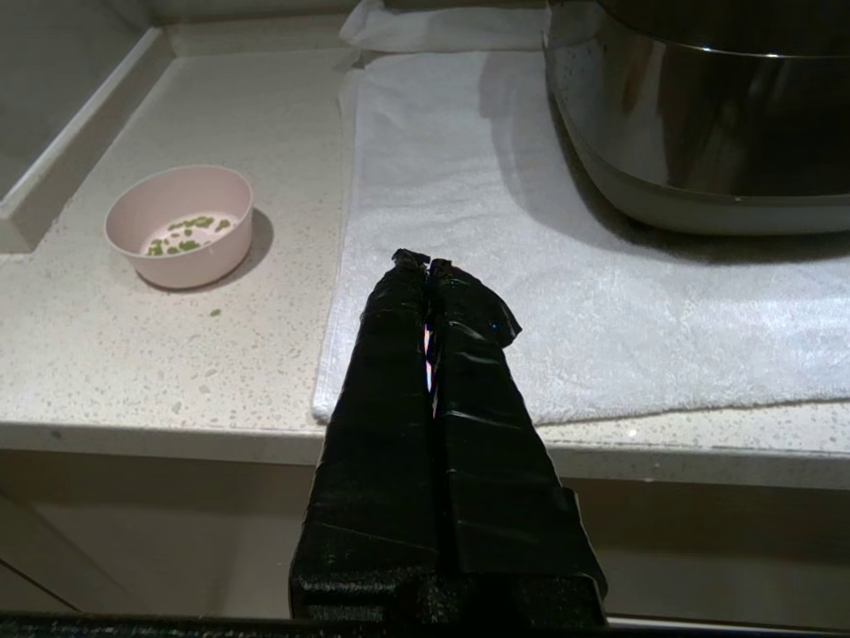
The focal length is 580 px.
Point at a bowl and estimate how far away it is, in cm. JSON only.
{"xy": [178, 220], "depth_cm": 52.0}
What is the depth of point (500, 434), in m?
0.087
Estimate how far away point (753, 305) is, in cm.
38.5
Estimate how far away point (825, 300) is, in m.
0.381
